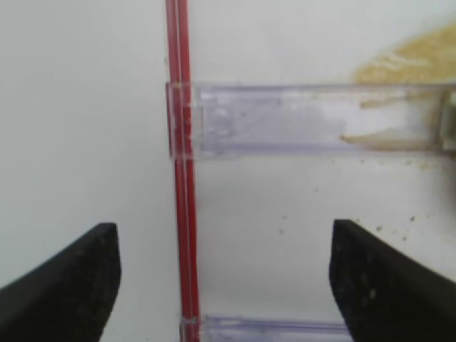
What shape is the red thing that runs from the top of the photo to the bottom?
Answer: It is a long, thin, straight strip.
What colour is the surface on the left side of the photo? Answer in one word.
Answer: White
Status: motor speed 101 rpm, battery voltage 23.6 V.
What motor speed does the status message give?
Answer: 101 rpm
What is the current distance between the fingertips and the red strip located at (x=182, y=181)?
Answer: 3.5 inches
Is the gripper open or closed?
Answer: The gripper is open.
